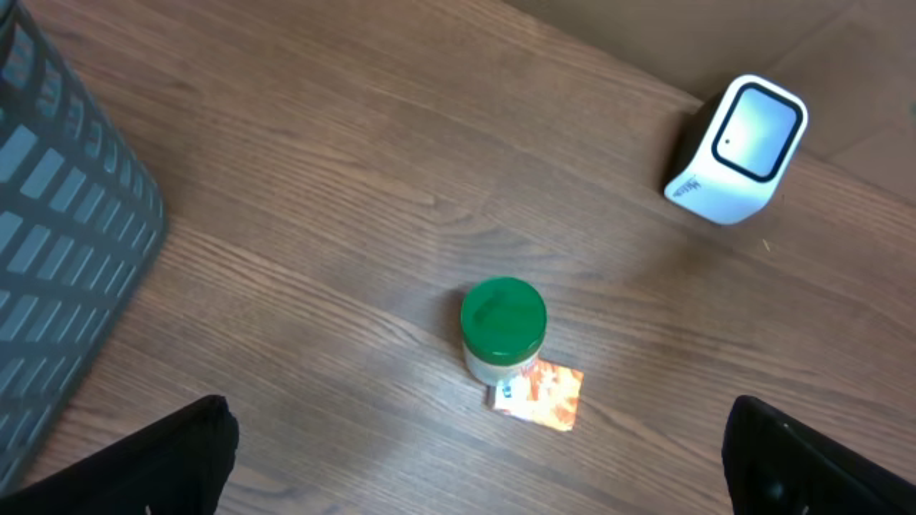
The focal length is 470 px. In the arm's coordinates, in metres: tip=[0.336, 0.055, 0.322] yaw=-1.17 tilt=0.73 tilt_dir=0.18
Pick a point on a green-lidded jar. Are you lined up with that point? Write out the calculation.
Green-lidded jar: pixel (504, 308)
Going straight down, the gripper lands at: (384, 388)
Offset right in the picture ≈ 0.084 m
Offset up in the picture ≈ 0.062 m
Picture right, in the arm's axes = (cos(yaw), sin(yaw)) = (cos(-1.17), sin(-1.17)) = (0.390, -0.921)
Picture up, in the arm's axes = (-sin(yaw), cos(yaw)) = (0.921, 0.390)
Move = offset right · picture right + offset up · picture up = 0.084 · (0.390, -0.921) + 0.062 · (0.921, 0.390) = (0.090, -0.053) m
Target = tip + move = (0.336, 0.055) + (0.090, -0.053) = (0.426, 0.002) m
Distance to move = √(0.090² + (-0.053)²) = 0.104 m
Lined up (within 0.02 m)? 0.104 ≥ 0.02, so no
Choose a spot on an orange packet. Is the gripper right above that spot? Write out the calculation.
Orange packet: pixel (536, 395)
Going straight down, the gripper lands at: (384, 388)
Offset right in the picture ≈ 0.130 m
Offset up in the picture ≈ -0.004 m
Picture right, in the arm's axes = (cos(yaw), sin(yaw)) = (cos(-1.17), sin(-1.17)) = (0.390, -0.921)
Picture up, in the arm's axes = (-sin(yaw), cos(yaw)) = (0.921, 0.390)
Move = offset right · picture right + offset up · picture up = 0.130 · (0.390, -0.921) + (-0.004) · (0.921, 0.390) = (0.047, -0.121) m
Target = tip + move = (0.336, 0.055) + (0.047, -0.121) = (0.383, -0.066) m
Distance to move = √(0.047² + (-0.121)²) = 0.130 m
Lined up (within 0.02 m)? 0.130 ≥ 0.02, so no
